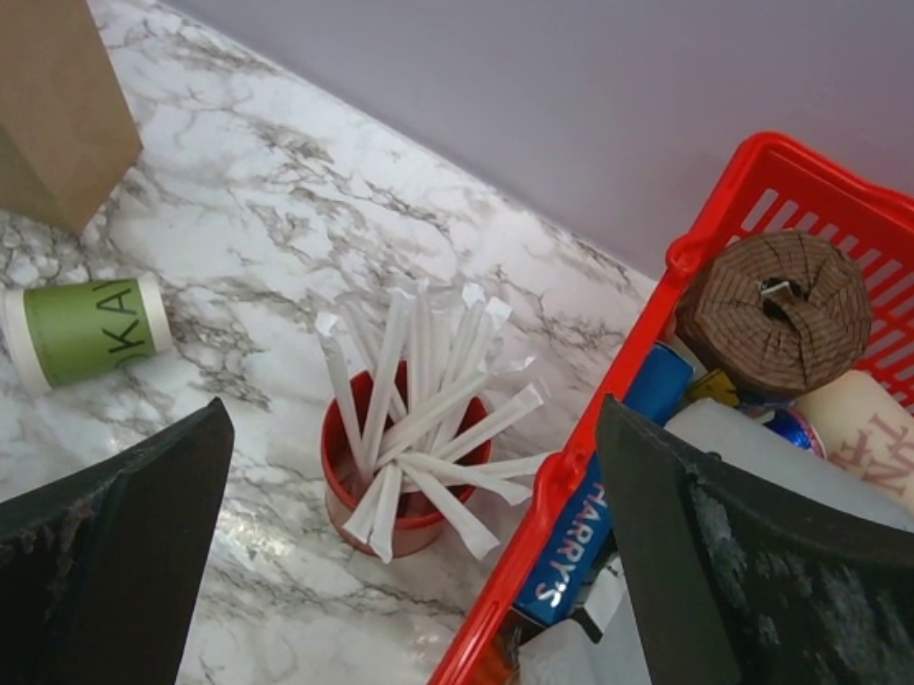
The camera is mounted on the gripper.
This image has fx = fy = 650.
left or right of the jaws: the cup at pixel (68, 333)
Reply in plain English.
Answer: To center on the cup at pixel (68, 333), the arm must translate left.
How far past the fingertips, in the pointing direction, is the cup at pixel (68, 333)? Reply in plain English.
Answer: Only counting the approach direction, the cup at pixel (68, 333) is forward of the fingertip plane by 235 mm.
